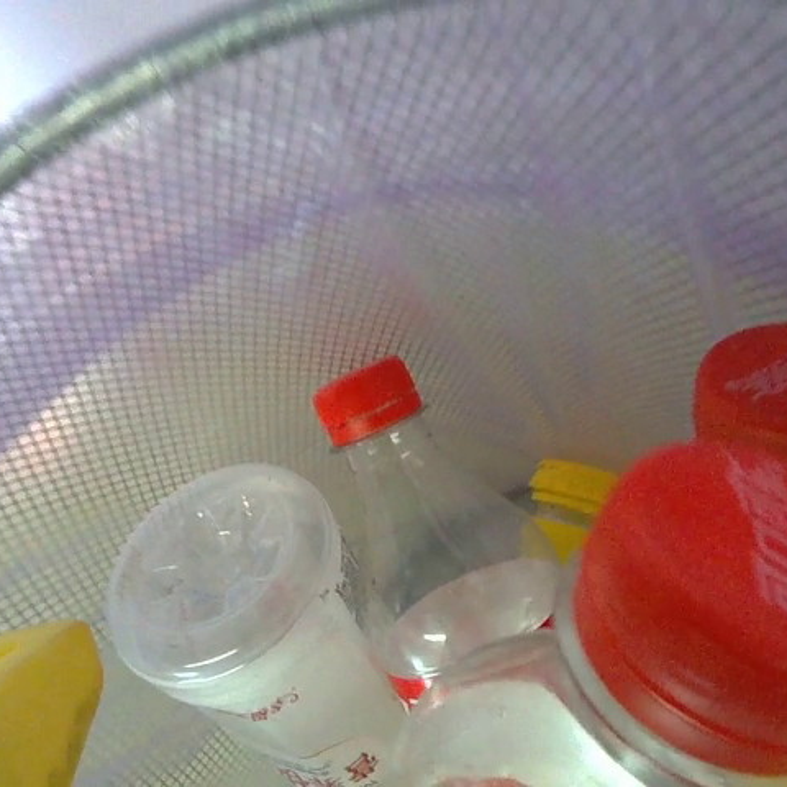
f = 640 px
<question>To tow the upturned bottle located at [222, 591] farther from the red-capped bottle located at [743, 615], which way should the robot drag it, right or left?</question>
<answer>Left.</answer>
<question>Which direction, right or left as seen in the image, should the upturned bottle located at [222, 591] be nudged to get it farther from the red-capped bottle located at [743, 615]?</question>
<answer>Left.</answer>
